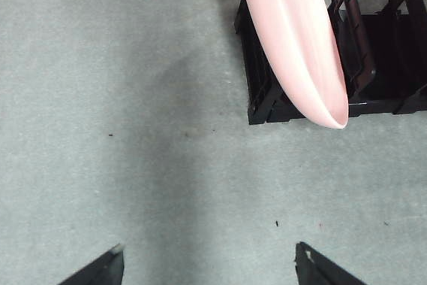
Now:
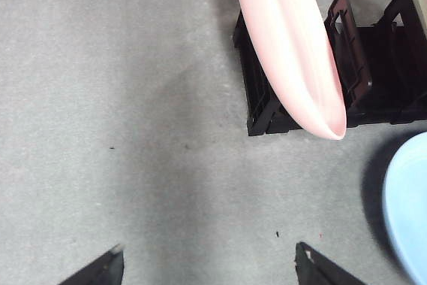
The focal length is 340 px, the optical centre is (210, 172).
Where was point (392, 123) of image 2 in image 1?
[394, 113]
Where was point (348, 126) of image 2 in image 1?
[350, 116]
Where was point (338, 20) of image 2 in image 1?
[342, 7]
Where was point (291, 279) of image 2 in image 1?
[290, 268]
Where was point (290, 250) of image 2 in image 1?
[289, 239]
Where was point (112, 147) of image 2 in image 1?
[111, 134]
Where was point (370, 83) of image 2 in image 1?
[373, 72]
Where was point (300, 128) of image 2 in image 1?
[302, 116]
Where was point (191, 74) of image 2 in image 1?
[192, 61]
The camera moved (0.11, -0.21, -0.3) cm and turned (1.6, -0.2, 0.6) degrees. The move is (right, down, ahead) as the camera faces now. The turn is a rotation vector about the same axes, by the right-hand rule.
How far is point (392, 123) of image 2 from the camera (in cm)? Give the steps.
In image 1: (394, 113)
Lens distortion: small
Corrected for the turn = (394, 113) rotated by (-1.6, 0.2, -0.6) degrees = (394, 121)
Disparity in x = 394 - 392 = 2 px, too small to triangulate
Depth by eye ~ 37.3 cm
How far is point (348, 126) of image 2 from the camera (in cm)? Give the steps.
In image 1: (350, 116)
Lens distortion: small
Corrected for the turn = (350, 116) rotated by (-1.6, 0.2, -0.6) degrees = (350, 124)
Disparity in x = 350 - 348 = 2 px, too small to triangulate
Depth by eye ~ 36.3 cm
